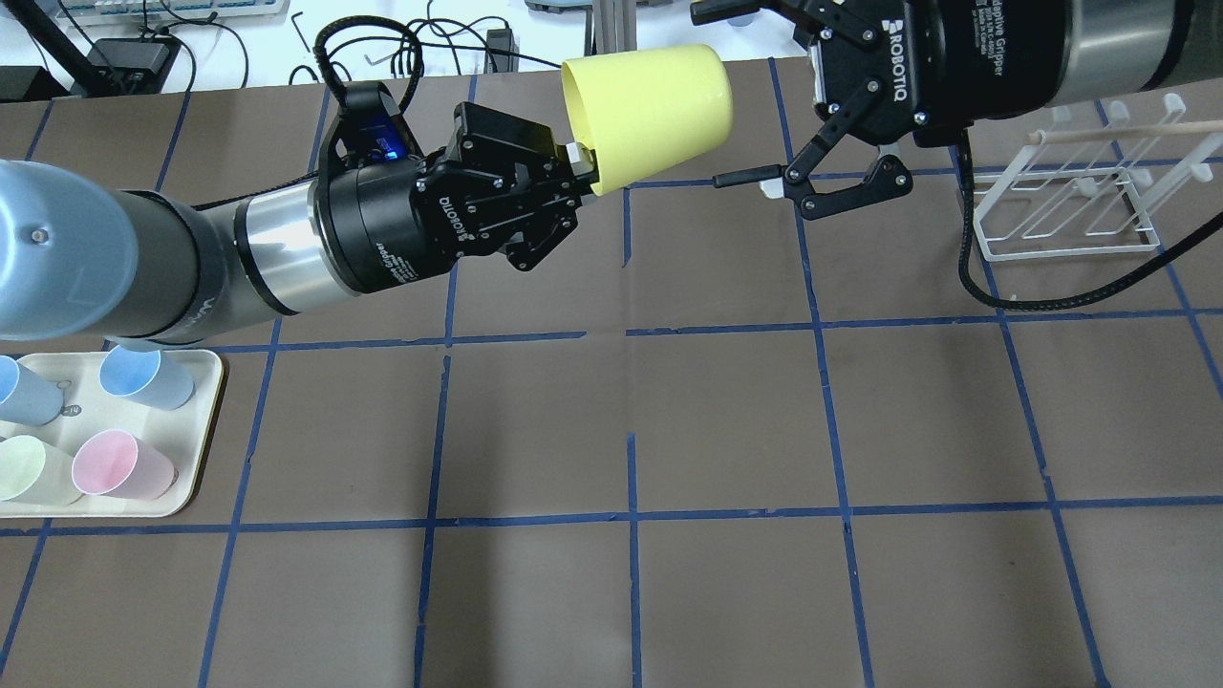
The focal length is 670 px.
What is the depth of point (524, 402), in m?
0.85
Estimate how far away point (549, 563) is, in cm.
76.9
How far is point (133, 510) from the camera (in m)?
0.81
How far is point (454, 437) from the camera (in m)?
0.84
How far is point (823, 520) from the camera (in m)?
0.77
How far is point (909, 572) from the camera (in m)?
0.74
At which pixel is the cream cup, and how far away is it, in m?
(32, 470), 0.789 m
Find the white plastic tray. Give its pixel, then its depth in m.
(88, 407), 0.877 m
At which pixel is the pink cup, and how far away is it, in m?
(110, 462), 0.806 m
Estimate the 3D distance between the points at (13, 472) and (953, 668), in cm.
109.6
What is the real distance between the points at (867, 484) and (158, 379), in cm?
86.6
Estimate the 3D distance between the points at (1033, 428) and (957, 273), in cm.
22.2
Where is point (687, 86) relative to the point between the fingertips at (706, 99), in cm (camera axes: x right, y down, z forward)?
-1.3, 0.1, -2.2
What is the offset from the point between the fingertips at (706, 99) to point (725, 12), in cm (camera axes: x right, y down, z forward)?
0.9, -4.4, -1.2
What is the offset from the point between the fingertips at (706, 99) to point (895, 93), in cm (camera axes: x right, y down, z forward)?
9.5, 0.8, -3.1
